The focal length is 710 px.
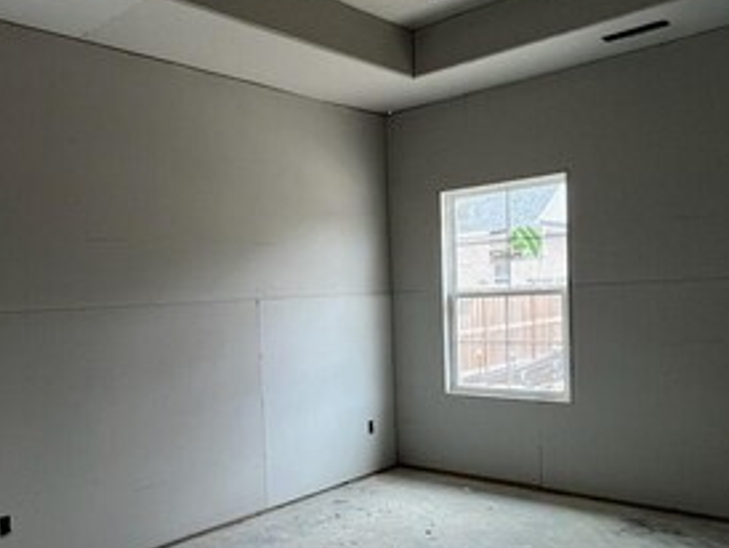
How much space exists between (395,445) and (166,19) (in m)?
3.70

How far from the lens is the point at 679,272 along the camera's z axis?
473 centimetres

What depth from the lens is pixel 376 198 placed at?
225 inches

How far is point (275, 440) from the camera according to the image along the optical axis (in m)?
4.63

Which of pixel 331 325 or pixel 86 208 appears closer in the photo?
pixel 86 208

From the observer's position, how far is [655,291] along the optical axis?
4.79 meters

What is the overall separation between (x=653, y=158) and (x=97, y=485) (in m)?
3.78

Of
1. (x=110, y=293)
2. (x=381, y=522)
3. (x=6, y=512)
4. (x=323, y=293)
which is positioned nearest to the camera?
(x=6, y=512)

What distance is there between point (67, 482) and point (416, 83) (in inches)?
134

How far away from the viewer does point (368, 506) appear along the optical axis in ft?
15.3

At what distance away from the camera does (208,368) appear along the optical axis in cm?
416

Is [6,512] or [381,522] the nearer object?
[6,512]

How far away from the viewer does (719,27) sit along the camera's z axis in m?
4.61

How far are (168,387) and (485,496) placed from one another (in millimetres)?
2363

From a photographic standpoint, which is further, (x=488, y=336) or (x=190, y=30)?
(x=488, y=336)

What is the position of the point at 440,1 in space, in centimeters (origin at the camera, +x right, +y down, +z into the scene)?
(37, -156, 449)

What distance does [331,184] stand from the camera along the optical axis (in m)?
5.27

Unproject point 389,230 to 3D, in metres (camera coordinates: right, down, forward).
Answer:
(0.13, -0.32, 5.80)

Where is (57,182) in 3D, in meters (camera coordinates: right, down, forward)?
(-1.56, -0.47, 3.38)

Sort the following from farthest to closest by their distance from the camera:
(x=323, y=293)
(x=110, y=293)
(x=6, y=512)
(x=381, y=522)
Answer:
(x=323, y=293), (x=381, y=522), (x=110, y=293), (x=6, y=512)

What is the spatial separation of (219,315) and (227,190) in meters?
0.79

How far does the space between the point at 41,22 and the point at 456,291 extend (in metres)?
3.46

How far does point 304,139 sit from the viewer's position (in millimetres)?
5066
